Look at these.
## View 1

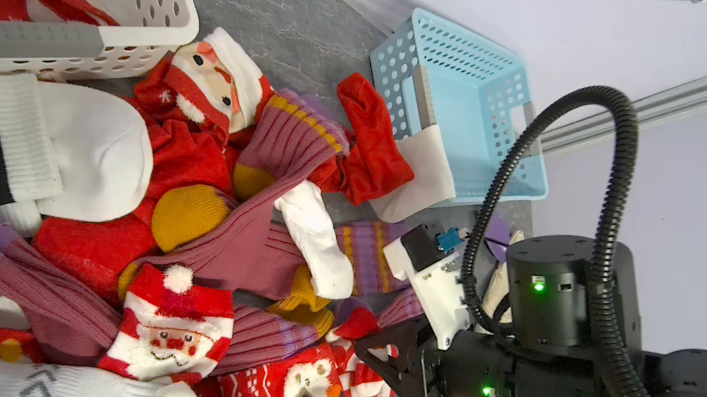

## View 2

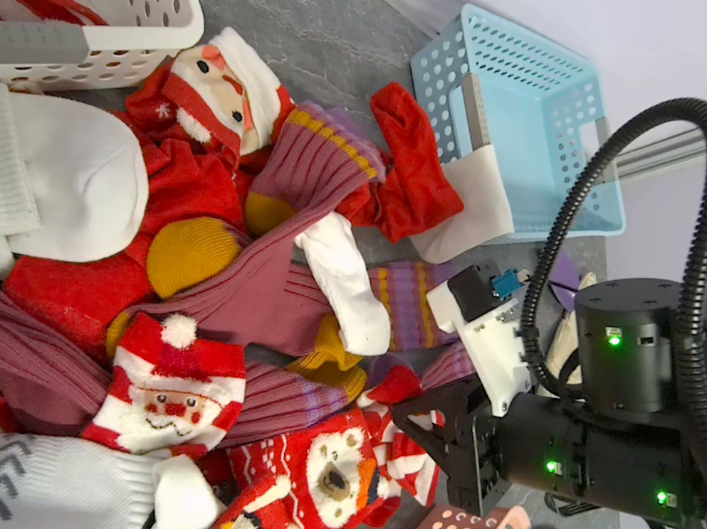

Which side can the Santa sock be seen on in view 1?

Left

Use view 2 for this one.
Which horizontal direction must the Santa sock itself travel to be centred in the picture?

Right

